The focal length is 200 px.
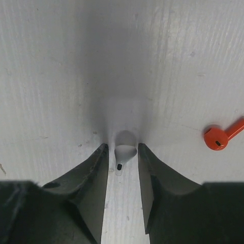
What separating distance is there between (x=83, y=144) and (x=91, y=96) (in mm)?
41

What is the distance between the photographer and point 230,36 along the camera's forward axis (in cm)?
11.1

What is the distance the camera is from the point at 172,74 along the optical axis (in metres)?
0.123

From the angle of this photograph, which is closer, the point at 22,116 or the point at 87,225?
the point at 87,225

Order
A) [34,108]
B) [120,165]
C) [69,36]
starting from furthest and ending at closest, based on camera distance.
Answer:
[120,165], [34,108], [69,36]

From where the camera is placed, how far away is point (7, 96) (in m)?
0.129

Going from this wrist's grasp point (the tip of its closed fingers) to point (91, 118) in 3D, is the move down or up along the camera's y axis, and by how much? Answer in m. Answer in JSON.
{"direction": "up", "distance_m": 0.021}

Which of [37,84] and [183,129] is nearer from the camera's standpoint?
[37,84]

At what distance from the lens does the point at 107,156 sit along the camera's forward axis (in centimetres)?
13.0

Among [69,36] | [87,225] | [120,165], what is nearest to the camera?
[87,225]

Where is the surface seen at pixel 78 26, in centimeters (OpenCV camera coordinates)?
(-2.4, -5.2, 10.8)

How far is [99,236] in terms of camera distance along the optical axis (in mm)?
91

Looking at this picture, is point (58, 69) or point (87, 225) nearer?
point (87, 225)

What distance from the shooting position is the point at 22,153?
6.07 inches

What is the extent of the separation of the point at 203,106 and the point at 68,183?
0.337 feet

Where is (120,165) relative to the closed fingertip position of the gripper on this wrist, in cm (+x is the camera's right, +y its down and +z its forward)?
(-0.2, 1.6, 0.8)

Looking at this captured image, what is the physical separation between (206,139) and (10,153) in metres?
0.150

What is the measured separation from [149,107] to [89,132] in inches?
1.85

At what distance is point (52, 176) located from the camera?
168 mm

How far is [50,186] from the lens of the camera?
0.069 metres

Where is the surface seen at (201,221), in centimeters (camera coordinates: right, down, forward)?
(1.5, 1.9, 3.6)

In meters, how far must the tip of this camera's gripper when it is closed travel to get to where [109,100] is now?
0.039

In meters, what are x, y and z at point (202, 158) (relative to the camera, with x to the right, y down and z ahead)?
(0.066, 0.030, 0.160)

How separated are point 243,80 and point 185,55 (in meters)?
0.044

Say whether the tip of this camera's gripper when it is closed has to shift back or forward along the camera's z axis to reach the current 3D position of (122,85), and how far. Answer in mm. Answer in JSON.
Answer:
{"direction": "back", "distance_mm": 23}

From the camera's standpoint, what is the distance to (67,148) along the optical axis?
0.153 meters

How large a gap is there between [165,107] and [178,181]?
0.221 ft
